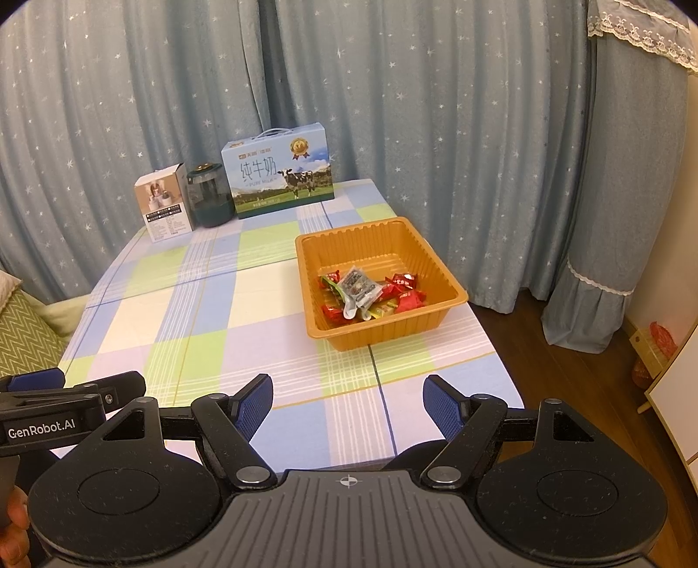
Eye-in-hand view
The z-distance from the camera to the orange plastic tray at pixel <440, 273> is 47 centimeters.
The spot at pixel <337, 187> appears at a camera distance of 94 centimeters.
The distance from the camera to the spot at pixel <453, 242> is 136 centimeters.
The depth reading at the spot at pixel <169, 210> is 78 centimeters.
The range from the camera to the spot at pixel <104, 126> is 74 centimeters.
